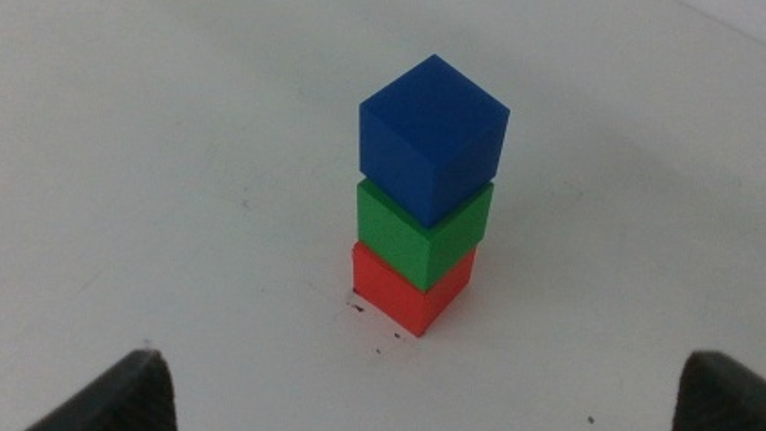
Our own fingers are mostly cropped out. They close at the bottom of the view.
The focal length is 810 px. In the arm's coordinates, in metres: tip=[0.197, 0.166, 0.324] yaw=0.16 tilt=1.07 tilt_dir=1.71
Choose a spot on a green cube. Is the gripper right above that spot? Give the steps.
Green cube: pixel (420, 249)
Where the gripper would land: below the picture
Offset right in the picture ≈ 0.023 m
Offset up in the picture ≈ 0.190 m
Picture right, in the arm's axes = (cos(yaw), sin(yaw)) = (cos(0.16), sin(0.16)) = (0.987, 0.159)
Picture up, in the arm's axes = (-sin(yaw), cos(yaw)) = (-0.159, 0.987)
Move = offset right × picture right + offset up × picture up = 0.023 × (0.987, 0.159) + 0.190 × (-0.159, 0.987) = (-0.008, 0.191) m
Target = tip + move = (0.197, 0.166) + (-0.008, 0.191) = (0.189, 0.357) m
Length of the move = √((-0.008)² + 0.191²) = 0.191 m
Lined up (within 0.02 m)? 0.191 ≥ 0.02, so no
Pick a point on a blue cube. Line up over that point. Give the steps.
Blue cube: pixel (433, 119)
Where the gripper would land: below the picture
Offset right in the picture ≈ 0.024 m
Offset up in the picture ≈ 0.214 m
Picture right, in the arm's axes = (cos(yaw), sin(yaw)) = (cos(0.16), sin(0.16)) = (0.987, 0.159)
Picture up, in the arm's axes = (-sin(yaw), cos(yaw)) = (-0.159, 0.987)
Move = offset right × picture right + offset up × picture up = 0.024 × (0.987, 0.159) + 0.214 × (-0.159, 0.987) = (-0.010, 0.215) m
Target = tip + move = (0.197, 0.166) + (-0.010, 0.215) = (0.187, 0.381) m
Length of the move = √((-0.010)² + 0.215²) = 0.215 m
Lined up to begin with (within 0.02 m)? 0.215 ≥ 0.02, so no
